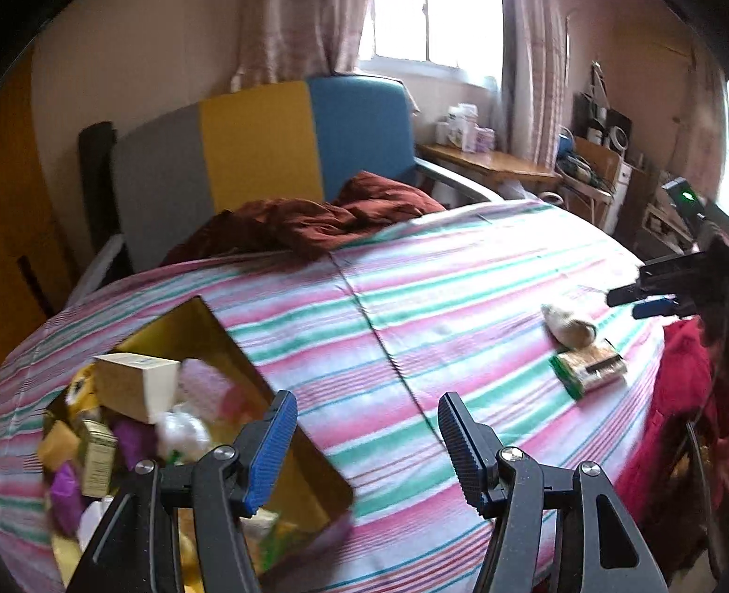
Query: Next, the distance between the striped bedsheet near (462, 283) and the gold box near (204, 334).
Result: 347mm
Query: Point (312, 243) to point (447, 305), how far?
Result: 204mm
Query: What's farther from the viewpoint: the gold box near (204, 334) or the striped bedsheet near (462, 283)?
Result: the striped bedsheet
Query: Relative to the camera, is point (312, 243) farther off than point (258, 118)?
Result: nope
Query: please estimate depth for point (447, 305)
Result: 353mm
Query: At what distance from the camera does point (243, 201) appear?
Result: 869mm
